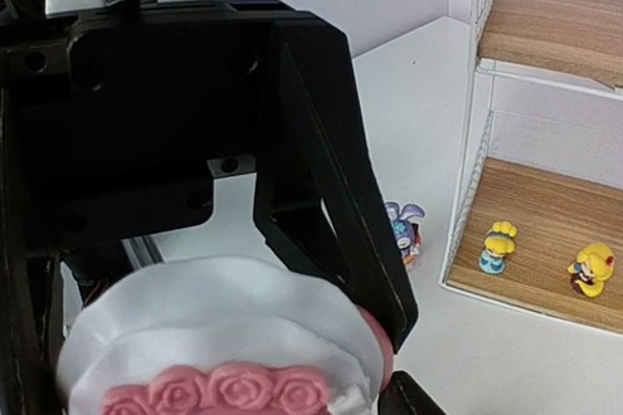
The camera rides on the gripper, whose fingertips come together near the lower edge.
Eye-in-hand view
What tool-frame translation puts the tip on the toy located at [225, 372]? 0.2 inches to the left, 1.7 inches up, 1.0 inches back
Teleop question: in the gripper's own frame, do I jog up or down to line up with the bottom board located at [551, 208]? down
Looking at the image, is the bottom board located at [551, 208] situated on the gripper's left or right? right
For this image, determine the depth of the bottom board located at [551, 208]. 16.0 inches
